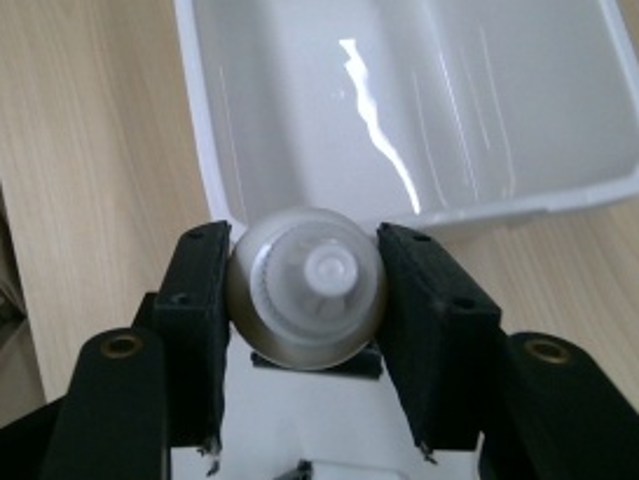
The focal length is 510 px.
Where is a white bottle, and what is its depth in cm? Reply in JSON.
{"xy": [305, 268], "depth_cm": 8.6}
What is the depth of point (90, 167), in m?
0.33
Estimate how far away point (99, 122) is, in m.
0.34
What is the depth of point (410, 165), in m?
0.33
